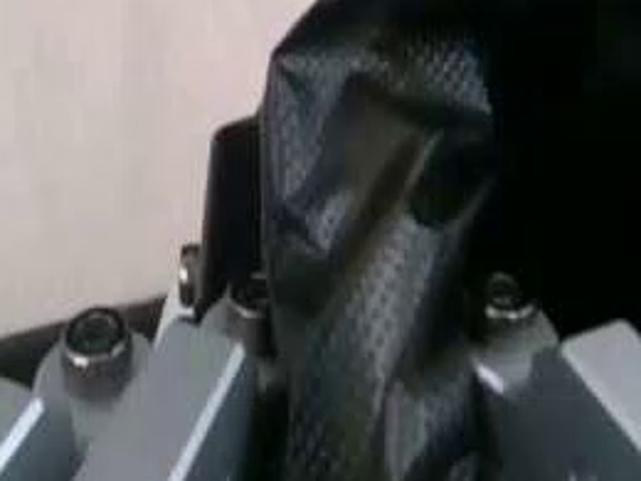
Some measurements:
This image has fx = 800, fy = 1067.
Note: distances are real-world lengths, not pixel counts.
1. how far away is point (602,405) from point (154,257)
approx 0.489 m
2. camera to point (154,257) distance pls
Approximately 0.547 m.
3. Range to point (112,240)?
0.516 m, roughly.
